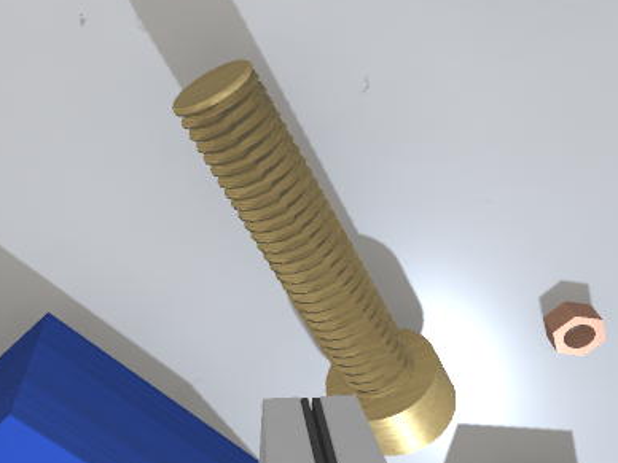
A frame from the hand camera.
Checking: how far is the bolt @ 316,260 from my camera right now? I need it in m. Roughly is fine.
0.15 metres.

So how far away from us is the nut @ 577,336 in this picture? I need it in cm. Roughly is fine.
20 centimetres.

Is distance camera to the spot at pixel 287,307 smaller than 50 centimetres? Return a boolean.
True

